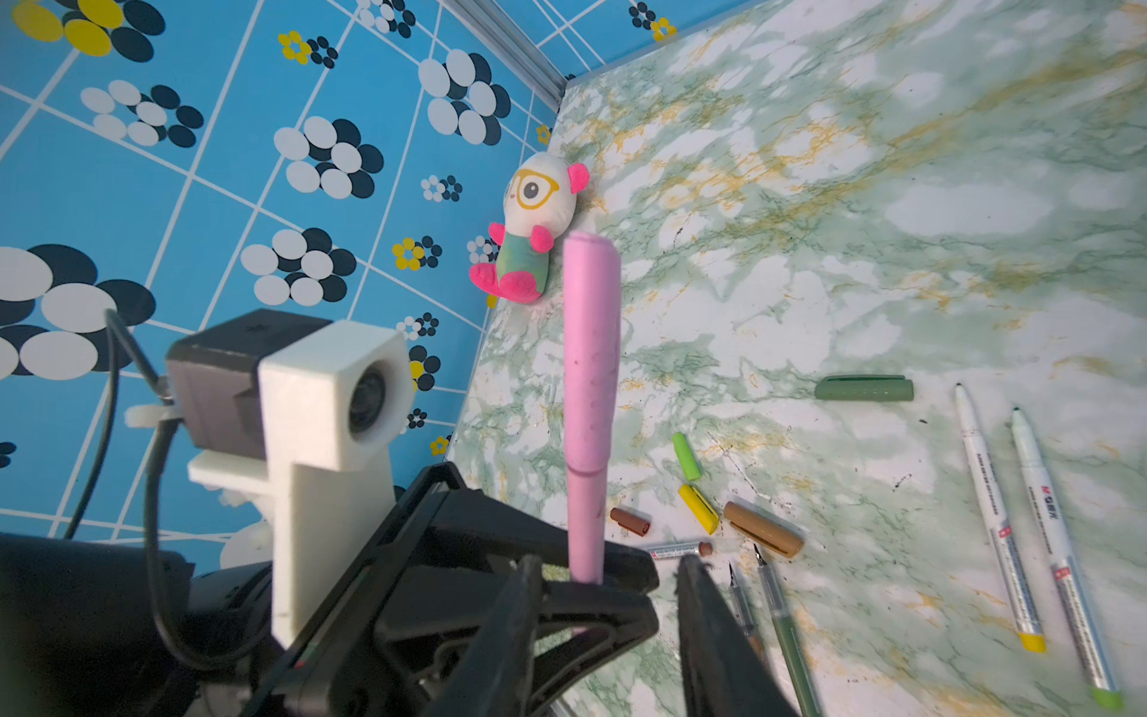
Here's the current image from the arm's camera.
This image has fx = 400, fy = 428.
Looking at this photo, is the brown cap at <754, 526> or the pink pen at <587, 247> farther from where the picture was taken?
the brown cap
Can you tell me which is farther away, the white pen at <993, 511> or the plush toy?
the plush toy
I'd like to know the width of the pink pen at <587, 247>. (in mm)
12 millimeters
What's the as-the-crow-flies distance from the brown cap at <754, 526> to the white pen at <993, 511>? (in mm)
134 millimeters
